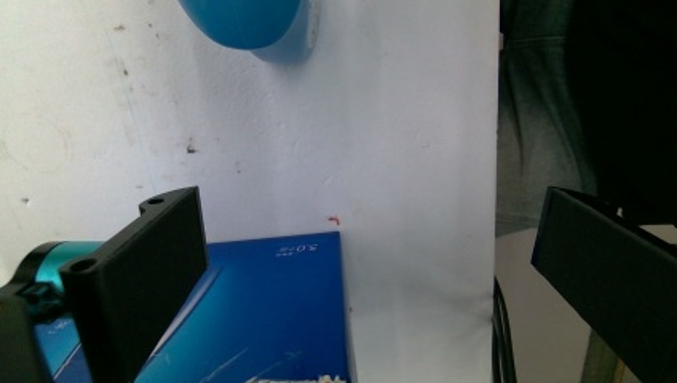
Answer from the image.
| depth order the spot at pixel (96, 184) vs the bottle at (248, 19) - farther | The spot at pixel (96, 184). |
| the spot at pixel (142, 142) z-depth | 285 mm. |
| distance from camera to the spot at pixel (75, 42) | 261 mm. |
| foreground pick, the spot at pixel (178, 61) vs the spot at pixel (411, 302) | The spot at pixel (178, 61). |
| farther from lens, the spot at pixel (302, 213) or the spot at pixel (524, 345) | The spot at pixel (524, 345). |
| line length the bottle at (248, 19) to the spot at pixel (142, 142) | 207 mm. |
